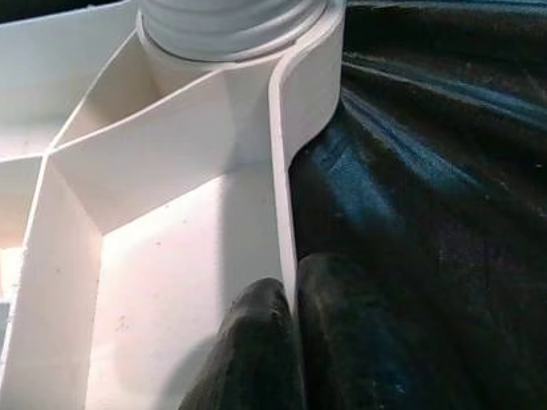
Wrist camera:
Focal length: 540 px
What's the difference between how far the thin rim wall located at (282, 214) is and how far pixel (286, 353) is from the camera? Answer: 4.9 centimeters.
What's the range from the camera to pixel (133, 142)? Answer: 14.2 centimeters.
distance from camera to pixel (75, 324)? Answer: 13.0 centimeters.
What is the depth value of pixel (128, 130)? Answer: 13.9 centimeters.
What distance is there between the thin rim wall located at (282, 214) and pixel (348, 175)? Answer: 4.4 centimeters.
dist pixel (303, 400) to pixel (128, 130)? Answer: 9.5 centimeters.
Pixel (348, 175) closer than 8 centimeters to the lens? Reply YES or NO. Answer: NO.
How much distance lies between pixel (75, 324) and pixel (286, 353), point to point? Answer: 8.0 centimeters.
